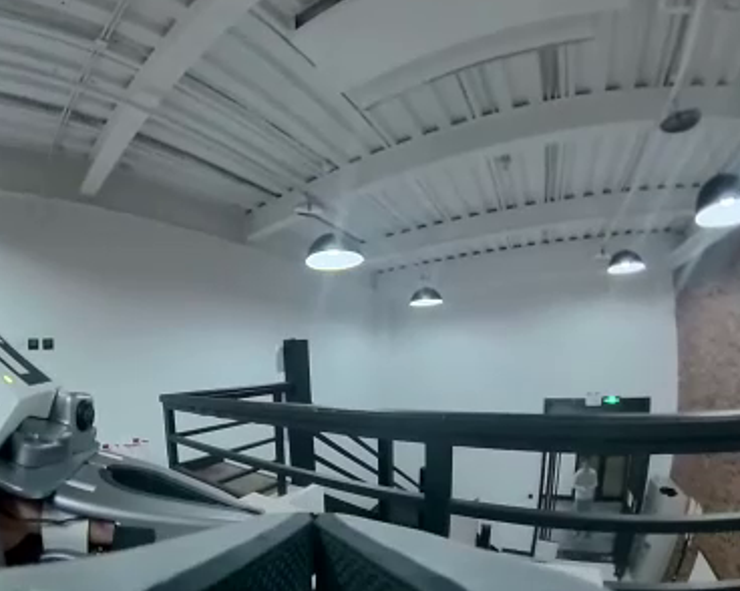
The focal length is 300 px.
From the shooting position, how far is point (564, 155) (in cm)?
303.5

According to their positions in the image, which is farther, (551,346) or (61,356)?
(551,346)

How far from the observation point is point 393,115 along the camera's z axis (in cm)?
251.9

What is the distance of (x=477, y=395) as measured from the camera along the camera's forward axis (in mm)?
5875

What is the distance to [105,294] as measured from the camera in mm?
2161

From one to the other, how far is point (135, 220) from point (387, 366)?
5.616m

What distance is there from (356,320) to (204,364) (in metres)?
3.403

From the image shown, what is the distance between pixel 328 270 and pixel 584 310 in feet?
15.477

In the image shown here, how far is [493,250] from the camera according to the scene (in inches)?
244.69

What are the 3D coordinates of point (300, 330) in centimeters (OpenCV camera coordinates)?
(-102.8, 50.9, 444.6)

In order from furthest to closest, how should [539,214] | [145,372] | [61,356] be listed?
[539,214], [145,372], [61,356]

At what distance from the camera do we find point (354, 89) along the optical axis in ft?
5.839

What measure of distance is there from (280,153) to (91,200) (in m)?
1.845

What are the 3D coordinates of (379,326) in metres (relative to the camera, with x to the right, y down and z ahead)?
(0.207, 0.672, 6.702)

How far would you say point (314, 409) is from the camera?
84.7 cm

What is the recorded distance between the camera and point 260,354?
364.9 centimetres

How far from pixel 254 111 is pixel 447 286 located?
512.1 centimetres

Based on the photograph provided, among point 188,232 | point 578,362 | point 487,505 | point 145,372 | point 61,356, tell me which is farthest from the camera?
point 578,362

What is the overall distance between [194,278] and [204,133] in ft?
4.912

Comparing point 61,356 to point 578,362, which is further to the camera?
point 578,362

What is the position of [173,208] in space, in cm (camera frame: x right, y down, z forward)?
(-205.5, -104.1, 291.3)

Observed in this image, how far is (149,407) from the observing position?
89.20 inches
